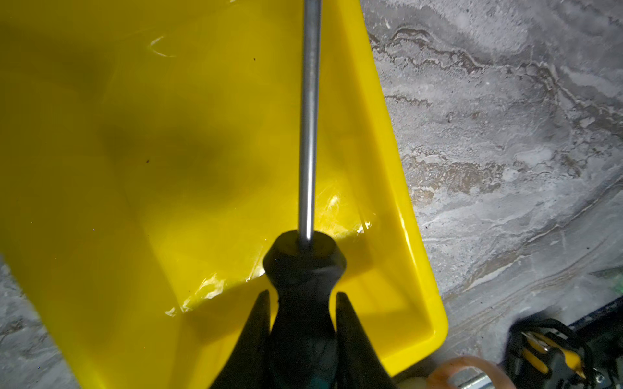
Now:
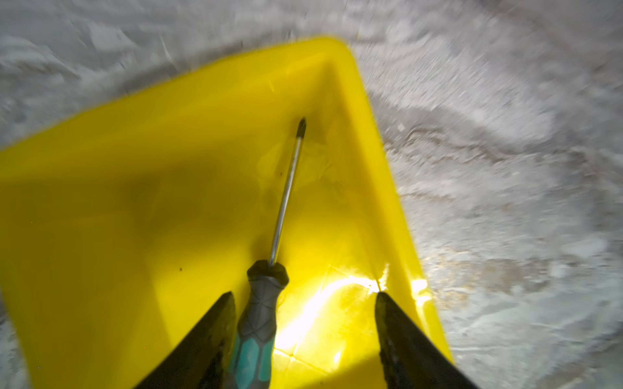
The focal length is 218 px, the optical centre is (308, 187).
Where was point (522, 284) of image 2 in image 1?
[479, 186]
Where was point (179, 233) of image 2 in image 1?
[153, 120]
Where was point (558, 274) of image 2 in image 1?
[508, 178]
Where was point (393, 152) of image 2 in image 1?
[379, 50]
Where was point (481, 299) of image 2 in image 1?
[443, 198]
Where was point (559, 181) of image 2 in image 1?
[523, 94]
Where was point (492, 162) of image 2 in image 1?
[468, 71]
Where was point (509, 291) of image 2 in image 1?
[467, 191]
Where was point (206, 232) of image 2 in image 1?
[184, 120]
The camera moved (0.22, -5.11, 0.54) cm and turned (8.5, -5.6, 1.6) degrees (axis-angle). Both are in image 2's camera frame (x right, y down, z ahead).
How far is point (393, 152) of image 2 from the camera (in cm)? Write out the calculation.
Same point in image 1: (379, 50)
Lens distortion: small, but non-square pixels can throw off triangulation
Depth by eye ≈ 17.8 cm
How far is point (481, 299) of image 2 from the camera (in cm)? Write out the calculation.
Same point in image 1: (443, 198)
Lens distortion: small, but non-square pixels can throw off triangulation
Depth by eye ≈ 17.6 cm
